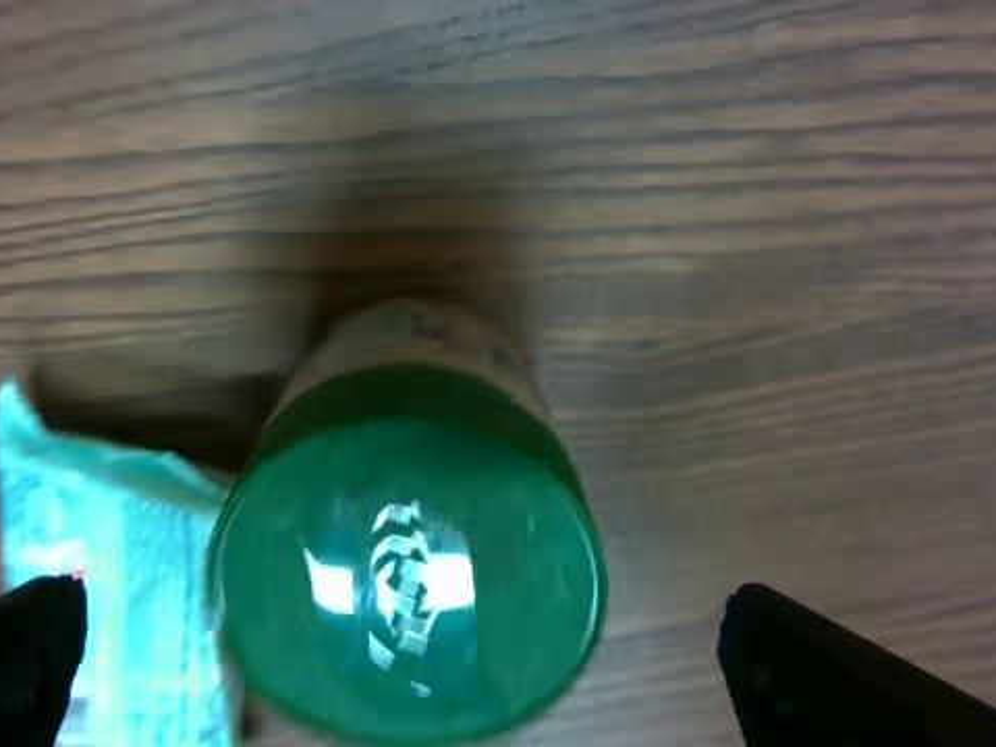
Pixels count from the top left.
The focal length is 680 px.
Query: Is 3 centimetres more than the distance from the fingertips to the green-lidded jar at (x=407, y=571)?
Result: yes
